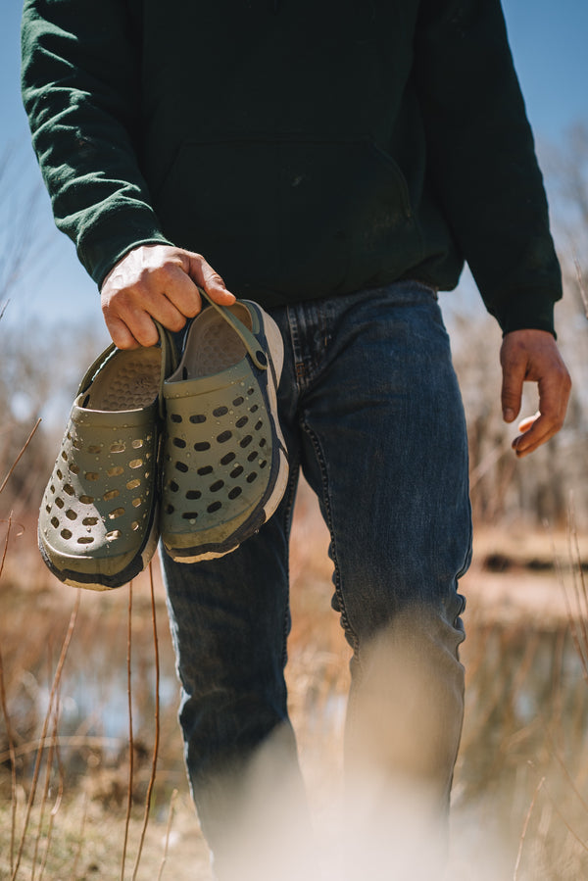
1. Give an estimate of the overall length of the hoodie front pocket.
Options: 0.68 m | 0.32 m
0.32 m
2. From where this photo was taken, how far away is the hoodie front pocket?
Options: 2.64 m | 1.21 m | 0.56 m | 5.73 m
1.21 m
